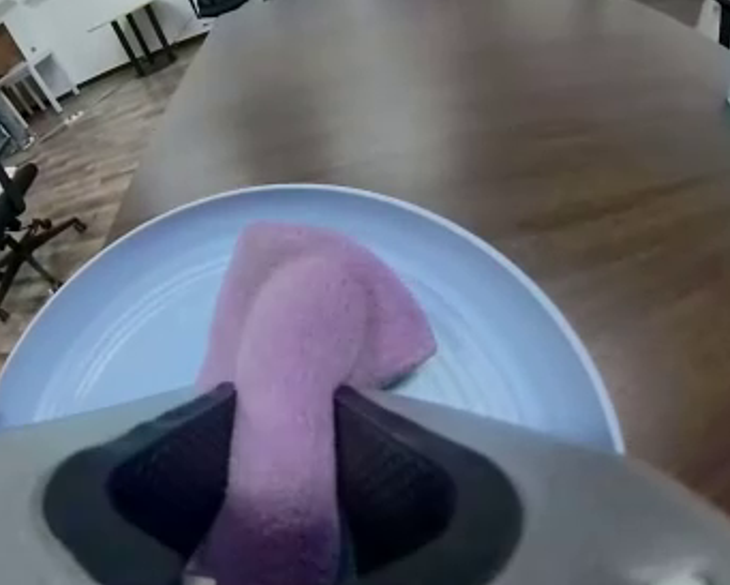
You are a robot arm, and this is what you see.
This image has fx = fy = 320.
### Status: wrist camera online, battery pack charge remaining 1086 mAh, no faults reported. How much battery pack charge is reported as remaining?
1086 mAh

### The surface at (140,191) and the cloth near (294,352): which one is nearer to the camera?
the cloth near (294,352)

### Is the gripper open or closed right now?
The gripper is closed on a piece of fabric.

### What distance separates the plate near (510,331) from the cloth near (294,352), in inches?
3.2 inches

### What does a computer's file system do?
It organizes how files are stored, named and found on a storage drive.

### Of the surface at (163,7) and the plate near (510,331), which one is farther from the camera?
the surface at (163,7)

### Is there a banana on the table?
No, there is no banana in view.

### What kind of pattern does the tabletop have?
The tabletop has a brown wood-grain pattern.

